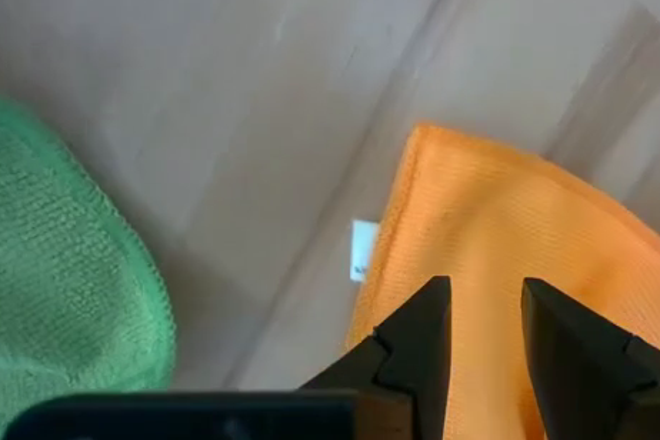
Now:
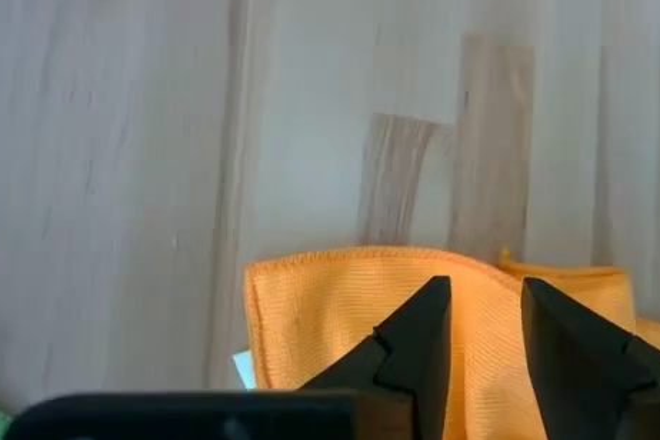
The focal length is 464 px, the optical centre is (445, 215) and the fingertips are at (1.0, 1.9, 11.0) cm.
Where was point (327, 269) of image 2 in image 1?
[502, 170]
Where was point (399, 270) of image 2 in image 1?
[570, 209]
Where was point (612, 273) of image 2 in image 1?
out of view
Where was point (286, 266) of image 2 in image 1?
[462, 145]
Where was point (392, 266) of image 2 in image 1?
[565, 200]
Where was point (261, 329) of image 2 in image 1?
[404, 207]
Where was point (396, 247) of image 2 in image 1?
[579, 180]
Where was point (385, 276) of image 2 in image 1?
[554, 208]
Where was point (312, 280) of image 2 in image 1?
[480, 176]
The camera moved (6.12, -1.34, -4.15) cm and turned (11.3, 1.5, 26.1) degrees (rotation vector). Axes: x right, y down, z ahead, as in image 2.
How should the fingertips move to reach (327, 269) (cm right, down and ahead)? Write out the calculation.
Same point in image 1: (502, 170)
Lens distortion: small
With the camera's turn undone = (502, 170) rotated by (-11.3, -1.5, -26.1) degrees = (485, 241)
Disparity in x = 485 - 327 = 158 px
Pixels from centre = 485 - 445 = 40 px
Depth = (focal length * move right - pixels from centre * move ahead) / disparity = (464 * 6.12 - 40 * (-4.15)) / 158 = (2839.68 - (-166)) / 158 = 3005.68 / 158 = 19.0 cm
Right of the camera = (x - centre x) * depth / focal length = (327 - 445) * 19.0 / 464 = -4.8 cm
Down from the camera = (y - centre y) * depth / focal length = (269 - 215) * 19.0 / 464 = 2.2 cm
From the fingertips = (right, down, depth) - fingertips = (-4.8, 2.2, 19.0) - (1.0, 1.9, 11.0) = (-5.8, 0.3, 8.0) cm
Between the fingers? no
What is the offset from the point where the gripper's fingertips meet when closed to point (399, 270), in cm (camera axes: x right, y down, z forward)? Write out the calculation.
Same point in image 1: (570, 209)
Lens distortion: small
With the camera's turn undone = (570, 209) rotated by (-11.3, -1.5, -26.1) degrees = (563, 246)
Disparity in x = 563 - 399 = 164 px
Pixels from centre = 563 - 445 = 118 px
Depth = (focal length * move right - pixels from centre * move ahead) / disparity = (464 * 6.12 - 118 * (-4.15)) / 164 = (2839.68 - (-489.7)) / 164 = 3329.38 / 164 = 20.3 cm
Right of the camera = (x - centre x) * depth / focal length = (399 - 445) * 20.3 / 464 = -2.0 cm
Down from the camera = (y - centre y) * depth / focal length = (270 - 215) * 20.3 / 464 = 2.4 cm
From the fingertips = (right, down, depth) - fingertips = (-2.0, 2.4, 20.3) - (1.0, 1.9, 11.0) = (-3.0, 0.5, 9.3) cm
Between the fingers? no
